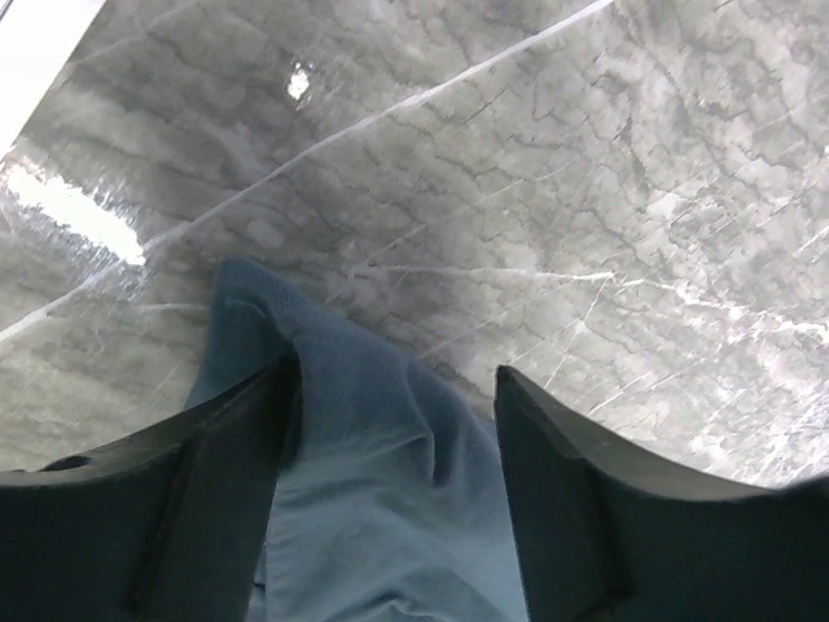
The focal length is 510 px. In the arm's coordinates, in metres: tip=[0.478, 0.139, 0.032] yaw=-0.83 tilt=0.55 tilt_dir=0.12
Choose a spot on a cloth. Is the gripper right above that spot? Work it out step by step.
Cloth: pixel (390, 530)
Where the gripper would land: (392, 374)
Gap right in the picture ≈ -0.001 m
Gap up in the picture ≈ -0.064 m
Picture right, in the arm's axes = (cos(yaw), sin(yaw)) = (cos(-0.83), sin(-0.83)) = (0.675, -0.738)
Picture up, in the arm's axes = (-sin(yaw), cos(yaw)) = (0.738, 0.675)
Move = gap right × picture right + gap up × picture up = -0.001 × (0.675, -0.738) + (-0.064) × (0.738, 0.675) = (-0.048, -0.042) m
Goal = tip + move = (0.478, 0.139) + (-0.048, -0.042) = (0.430, 0.097) m
Distance to move = √((-0.048)² + (-0.042)²) = 0.064 m
Lined up (within 0.02 m)? 0.064 ≥ 0.02, so no
